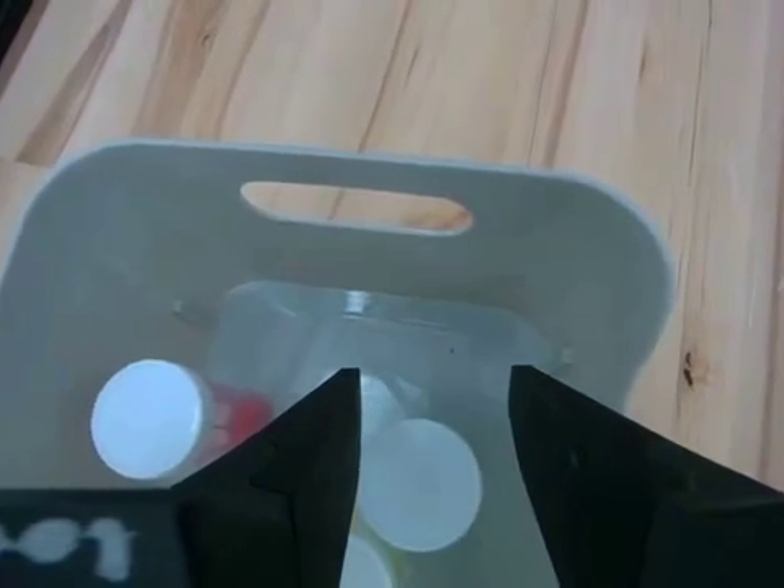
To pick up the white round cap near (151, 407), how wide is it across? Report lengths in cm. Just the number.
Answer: 2.7
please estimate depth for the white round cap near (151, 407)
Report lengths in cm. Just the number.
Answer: 12.1
